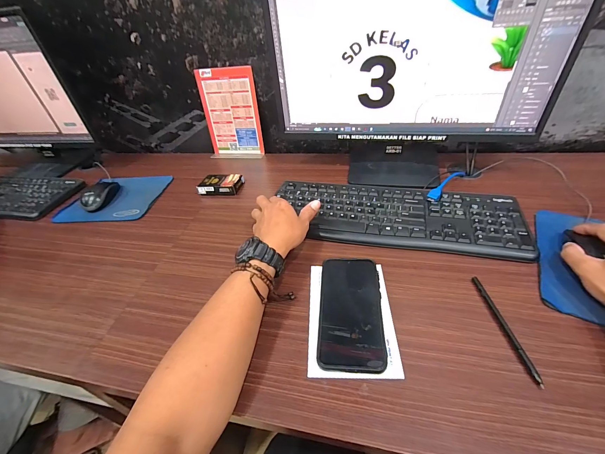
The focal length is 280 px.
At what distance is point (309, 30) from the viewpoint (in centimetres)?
49.5

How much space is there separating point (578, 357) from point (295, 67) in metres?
0.603

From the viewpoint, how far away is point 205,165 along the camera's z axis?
757mm

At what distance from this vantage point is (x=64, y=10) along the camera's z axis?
66.5cm

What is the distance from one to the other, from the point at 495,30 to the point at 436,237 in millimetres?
336

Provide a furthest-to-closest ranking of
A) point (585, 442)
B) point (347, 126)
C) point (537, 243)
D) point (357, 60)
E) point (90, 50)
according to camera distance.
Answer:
1. point (90, 50)
2. point (347, 126)
3. point (357, 60)
4. point (537, 243)
5. point (585, 442)

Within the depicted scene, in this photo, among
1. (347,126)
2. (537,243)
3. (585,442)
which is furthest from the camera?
(347,126)

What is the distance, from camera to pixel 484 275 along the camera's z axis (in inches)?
15.59

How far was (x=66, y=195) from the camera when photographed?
683mm

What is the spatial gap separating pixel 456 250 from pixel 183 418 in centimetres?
41.0

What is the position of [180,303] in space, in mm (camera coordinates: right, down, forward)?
(-183, 115, 413)

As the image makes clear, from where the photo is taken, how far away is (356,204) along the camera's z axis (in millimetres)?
516

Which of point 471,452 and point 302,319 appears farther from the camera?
point 302,319

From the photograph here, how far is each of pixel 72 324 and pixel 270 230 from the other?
313 millimetres

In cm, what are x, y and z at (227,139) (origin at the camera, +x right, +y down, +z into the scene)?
(-20.7, -24.1, 76.4)

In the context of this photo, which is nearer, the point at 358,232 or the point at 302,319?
the point at 302,319

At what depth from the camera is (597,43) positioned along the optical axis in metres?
0.509

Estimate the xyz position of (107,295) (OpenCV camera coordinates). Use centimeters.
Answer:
(-30.6, 10.7, 43.3)

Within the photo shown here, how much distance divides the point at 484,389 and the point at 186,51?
83.4cm

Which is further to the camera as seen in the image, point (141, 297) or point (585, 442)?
point (141, 297)

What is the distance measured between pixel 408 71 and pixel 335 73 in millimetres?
132

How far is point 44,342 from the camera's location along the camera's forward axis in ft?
1.241

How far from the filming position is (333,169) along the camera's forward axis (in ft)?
2.184
